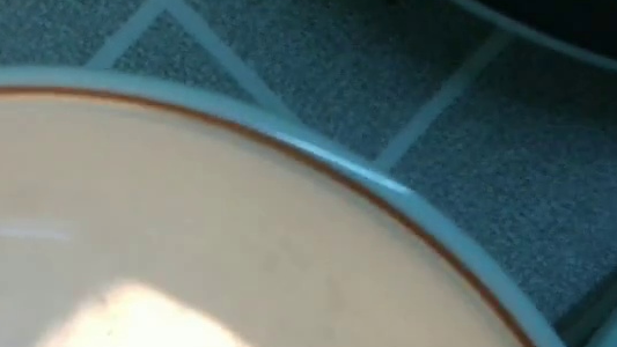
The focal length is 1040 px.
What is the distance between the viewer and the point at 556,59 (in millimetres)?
150

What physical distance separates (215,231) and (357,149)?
30 millimetres

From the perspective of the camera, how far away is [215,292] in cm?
12.7

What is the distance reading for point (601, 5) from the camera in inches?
5.33

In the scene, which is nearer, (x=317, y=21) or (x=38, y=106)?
(x=38, y=106)

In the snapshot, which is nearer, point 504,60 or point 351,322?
point 351,322

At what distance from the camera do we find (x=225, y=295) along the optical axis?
127 millimetres

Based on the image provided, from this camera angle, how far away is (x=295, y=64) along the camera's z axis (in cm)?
14.4

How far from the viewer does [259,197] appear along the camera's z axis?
121 mm

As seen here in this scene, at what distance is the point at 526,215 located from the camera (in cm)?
15.0

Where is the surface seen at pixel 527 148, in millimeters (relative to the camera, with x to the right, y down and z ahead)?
(30, -3, 150)

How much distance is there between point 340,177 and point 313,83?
0.091ft

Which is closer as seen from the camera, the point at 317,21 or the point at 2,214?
the point at 2,214

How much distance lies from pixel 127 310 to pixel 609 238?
0.225ft

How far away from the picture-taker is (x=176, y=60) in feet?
0.461

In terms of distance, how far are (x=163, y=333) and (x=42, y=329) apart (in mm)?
15

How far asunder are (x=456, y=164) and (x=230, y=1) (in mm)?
38

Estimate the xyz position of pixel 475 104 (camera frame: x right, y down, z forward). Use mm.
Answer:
(22, -9, 148)

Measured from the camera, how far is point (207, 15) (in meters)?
0.141

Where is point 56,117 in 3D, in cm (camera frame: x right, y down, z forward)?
(-2.8, -0.6, 11.6)
